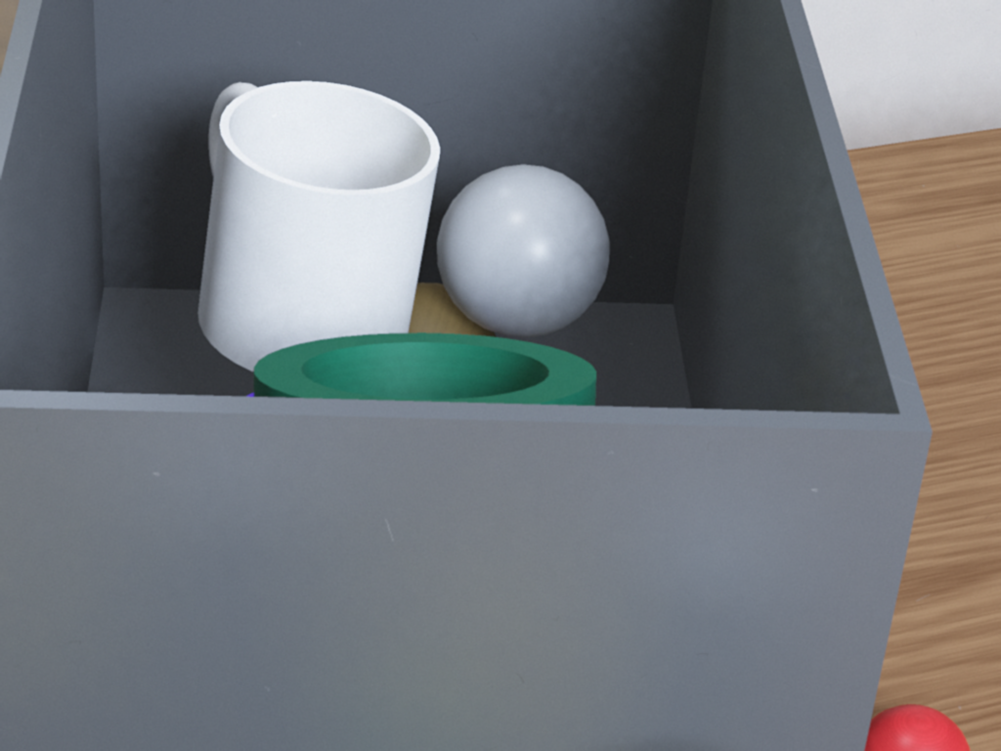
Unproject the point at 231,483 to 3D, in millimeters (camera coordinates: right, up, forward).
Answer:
(-70, -28, 635)

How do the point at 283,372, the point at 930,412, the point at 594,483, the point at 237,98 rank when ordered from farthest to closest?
the point at 930,412 > the point at 237,98 > the point at 283,372 > the point at 594,483

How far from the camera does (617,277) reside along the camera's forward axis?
3.454ft

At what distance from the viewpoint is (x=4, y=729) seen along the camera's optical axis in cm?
68.4

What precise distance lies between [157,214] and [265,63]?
86 millimetres

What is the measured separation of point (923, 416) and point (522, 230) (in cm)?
29.7

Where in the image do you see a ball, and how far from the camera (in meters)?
[523, 250], 0.911 meters

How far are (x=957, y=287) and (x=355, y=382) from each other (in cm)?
40.4

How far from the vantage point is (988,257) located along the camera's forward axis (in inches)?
43.92

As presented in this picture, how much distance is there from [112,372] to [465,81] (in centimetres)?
18.6

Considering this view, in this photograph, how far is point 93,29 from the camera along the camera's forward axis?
96.7cm

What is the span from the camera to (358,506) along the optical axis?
0.64 meters

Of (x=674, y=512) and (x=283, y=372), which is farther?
(x=283, y=372)

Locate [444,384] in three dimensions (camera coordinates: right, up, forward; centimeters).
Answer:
(-1.8, -0.3, 78.8)

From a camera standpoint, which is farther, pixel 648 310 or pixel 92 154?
pixel 648 310

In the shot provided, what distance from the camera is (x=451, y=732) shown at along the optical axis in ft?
2.27

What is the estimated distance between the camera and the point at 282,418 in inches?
24.55

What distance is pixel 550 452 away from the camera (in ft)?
2.08
